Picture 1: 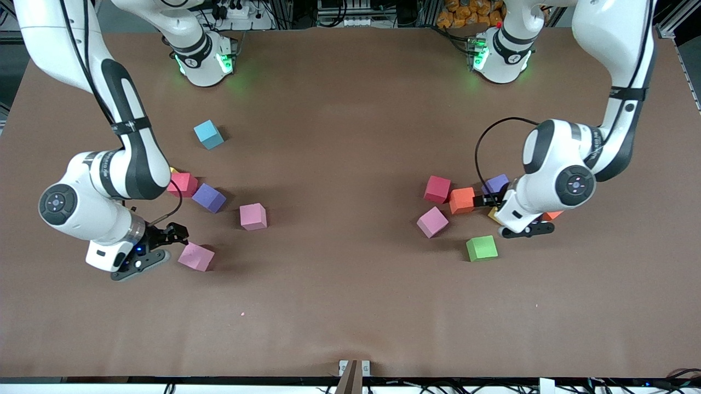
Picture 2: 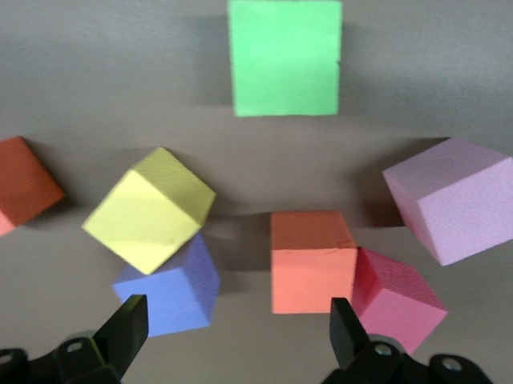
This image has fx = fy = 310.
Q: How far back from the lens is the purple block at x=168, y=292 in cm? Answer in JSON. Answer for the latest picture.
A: {"value_cm": 23.8}
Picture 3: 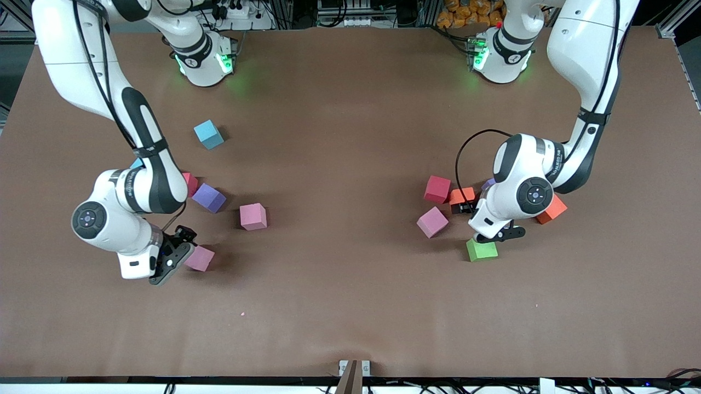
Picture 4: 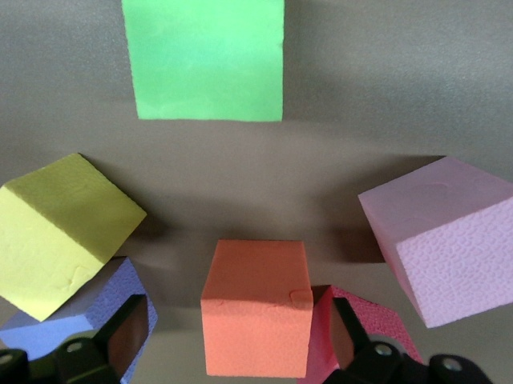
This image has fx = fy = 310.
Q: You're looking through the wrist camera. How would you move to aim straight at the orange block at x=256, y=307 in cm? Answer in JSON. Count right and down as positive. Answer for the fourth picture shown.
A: {"right_cm": 0.9, "down_cm": -0.4}
